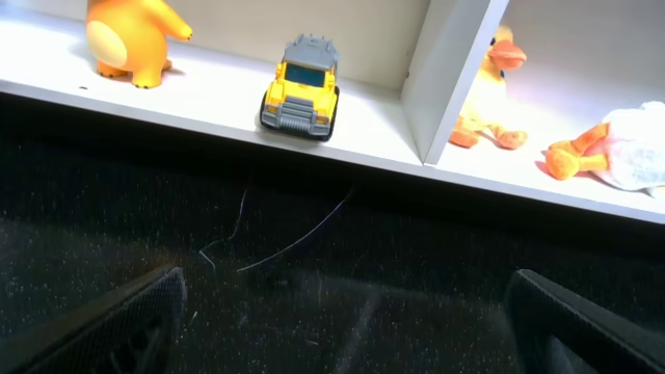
How much further from the lens than the truck at column 301, row 99 is the point at column 231, row 229? [cm] Return JSON.
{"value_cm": 6.3}

the depth at the point at column 253, row 272? [cm] Return JSON.
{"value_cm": 28.6}

Now find how far the point at column 147, row 322 is from the point at column 126, row 96. [cm] Return JSON.
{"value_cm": 27.2}

Which is the more faraway one, the point at column 147, row 322 or the point at column 126, row 96? Return JSON.
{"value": "point at column 126, row 96"}

Who's farther from the camera here, the point at column 127, row 71 or the point at column 182, row 181? Return JSON.
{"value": "point at column 182, row 181"}

